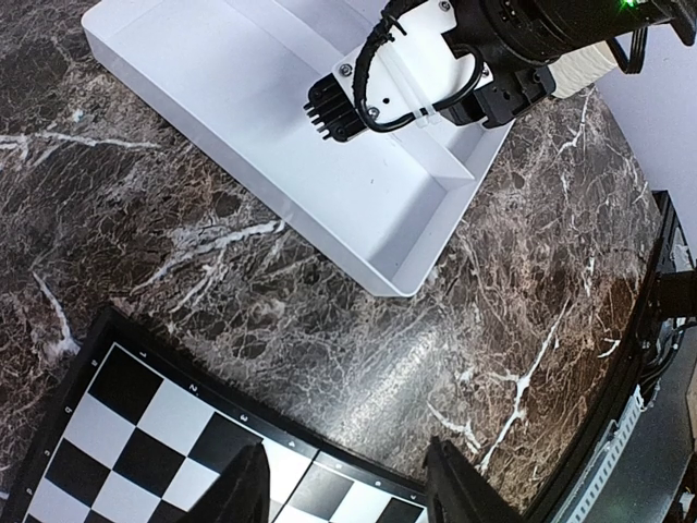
> Pixel 561,331 vs pixel 440,17: is the first one nearer the camera?
no
> I'd like the distance from the camera to pixel 268,191.
about 20.5 cm
> The tray @ 327,163 is how far from the camera?
about 23.6 cm
> I want to know how far pixel 58,133 is from the camera.
about 17.6 cm
> I wonder if pixel 450,27 is further away from the camera than pixel 186,326.
no
> Depth of pixel 367,224 from the viewer?
about 24.1 cm
